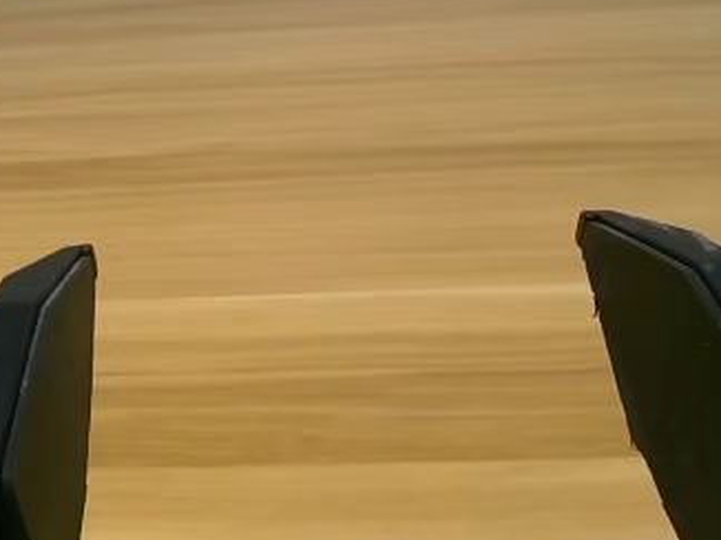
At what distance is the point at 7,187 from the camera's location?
0.38m

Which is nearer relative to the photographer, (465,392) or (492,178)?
(465,392)

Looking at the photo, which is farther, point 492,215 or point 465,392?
point 492,215

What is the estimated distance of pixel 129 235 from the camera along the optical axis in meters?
0.34

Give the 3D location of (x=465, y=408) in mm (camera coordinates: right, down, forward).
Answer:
(29, 39, 258)

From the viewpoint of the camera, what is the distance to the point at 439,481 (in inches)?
9.19

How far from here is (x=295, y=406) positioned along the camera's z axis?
0.846ft

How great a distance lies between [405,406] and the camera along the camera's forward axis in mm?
259

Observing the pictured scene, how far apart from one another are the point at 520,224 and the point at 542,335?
7.1 cm

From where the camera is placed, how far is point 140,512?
22.1 centimetres

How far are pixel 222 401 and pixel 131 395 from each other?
0.03 m

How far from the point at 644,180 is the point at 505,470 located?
18.3cm

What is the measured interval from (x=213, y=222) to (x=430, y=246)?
0.285 ft

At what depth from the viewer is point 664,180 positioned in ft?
1.23

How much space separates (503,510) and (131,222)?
19.7 cm

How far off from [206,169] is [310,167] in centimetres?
4.7

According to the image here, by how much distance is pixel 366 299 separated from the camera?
0.30 metres

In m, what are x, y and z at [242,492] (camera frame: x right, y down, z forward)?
(-0.031, 0.058, 0.228)

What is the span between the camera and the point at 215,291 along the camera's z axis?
12.14 inches

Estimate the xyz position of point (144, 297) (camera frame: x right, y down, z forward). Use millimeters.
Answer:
(-76, 10, 304)
